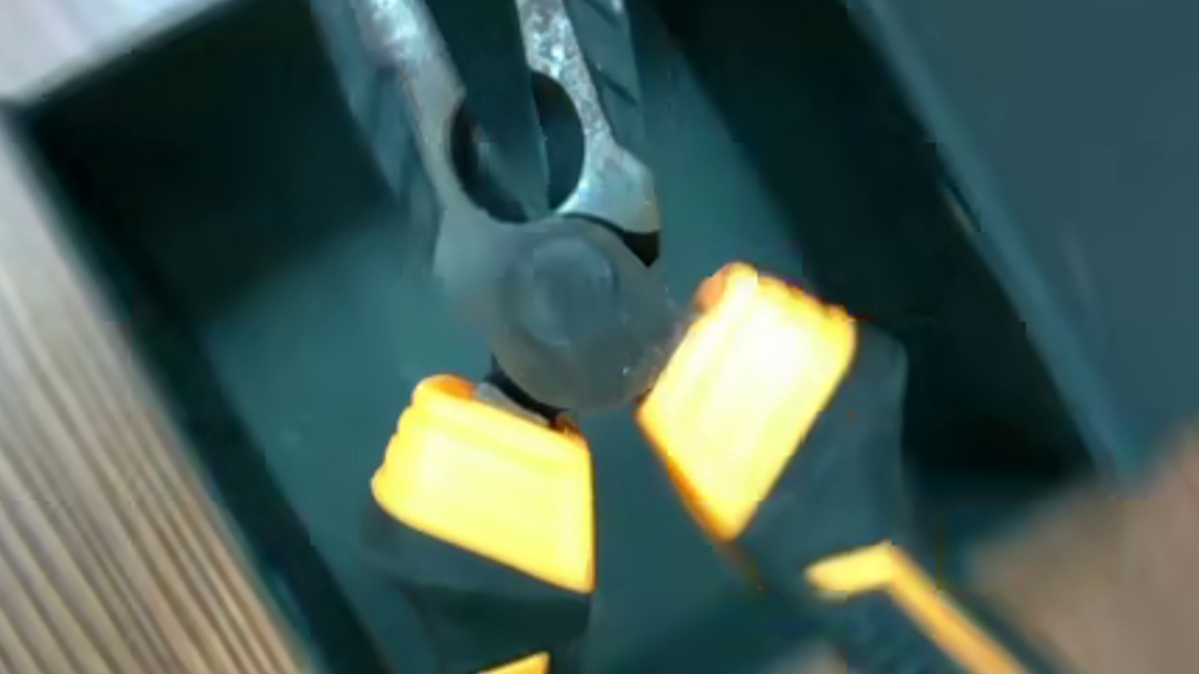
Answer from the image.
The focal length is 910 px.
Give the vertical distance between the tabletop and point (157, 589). 0 mm.
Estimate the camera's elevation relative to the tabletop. 278 mm.
